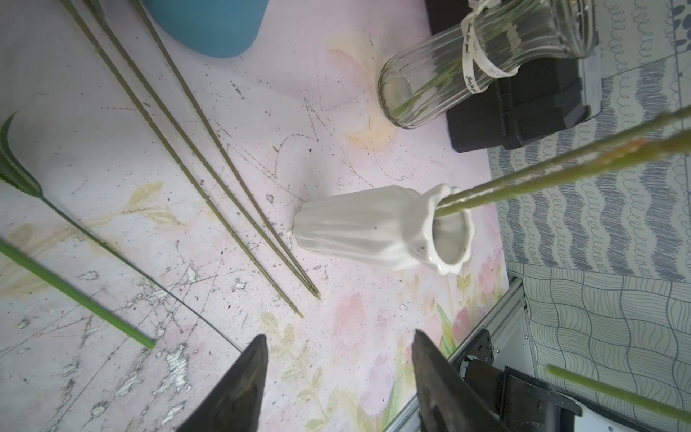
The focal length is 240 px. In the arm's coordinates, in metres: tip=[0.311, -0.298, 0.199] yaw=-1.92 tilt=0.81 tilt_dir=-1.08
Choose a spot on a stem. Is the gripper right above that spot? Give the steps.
Stem: at (54, 282)
Going straight down, the gripper lands at: (237, 281)
Offset right in the picture ≈ -0.125 m
Offset up in the picture ≈ 0.012 m
Picture right, in the arm's axes = (cos(yaw), sin(yaw)) = (cos(-1.92), sin(-1.92)) = (-0.342, -0.940)
Picture up, in the arm's axes = (-sin(yaw), cos(yaw)) = (0.940, -0.342)
Move = offset right × picture right + offset up × picture up = -0.125 × (-0.342, -0.940) + 0.012 × (0.940, -0.342) = (0.054, 0.113) m
Target = tip + move = (0.311, -0.298) + (0.054, 0.113) = (0.365, -0.185) m
Distance to move = √(0.054² + 0.113²) = 0.125 m
Lined up (within 0.02 m)? 0.125 ≥ 0.02, so no
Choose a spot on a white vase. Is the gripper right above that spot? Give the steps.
White vase: at (378, 227)
Going straight down, the gripper lands at: (237, 281)
Offset right in the picture ≈ 0.056 m
Offset up in the picture ≈ 0.047 m
Picture right, in the arm's axes = (cos(yaw), sin(yaw)) = (cos(-1.92), sin(-1.92)) = (-0.342, -0.940)
Picture up, in the arm's axes = (-sin(yaw), cos(yaw)) = (0.940, -0.342)
Move = offset right × picture right + offset up × picture up = 0.056 × (-0.342, -0.940) + 0.047 × (0.940, -0.342) = (0.025, -0.069) m
Target = tip + move = (0.311, -0.298) + (0.025, -0.069) = (0.336, -0.367) m
Distance to move = √(0.025² + (-0.069)²) = 0.073 m
Lined up (within 0.02 m)? 0.073 ≥ 0.02, so no
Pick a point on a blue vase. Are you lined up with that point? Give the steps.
Blue vase: at (214, 27)
Going straight down, the gripper lands at: (237, 281)
Offset right in the picture ≈ -0.037 m
Offset up in the picture ≈ 0.203 m
Picture right, in the arm's axes = (cos(yaw), sin(yaw)) = (cos(-1.92), sin(-1.92)) = (-0.342, -0.940)
Picture up, in the arm's axes = (-sin(yaw), cos(yaw)) = (0.940, -0.342)
Move = offset right × picture right + offset up × picture up = -0.037 × (-0.342, -0.940) + 0.203 × (0.940, -0.342) = (0.203, -0.035) m
Target = tip + move = (0.311, -0.298) + (0.203, -0.035) = (0.514, -0.333) m
Distance to move = √(0.203² + (-0.035)²) = 0.206 m
Lined up (within 0.02 m)? 0.206 ≥ 0.02, so no
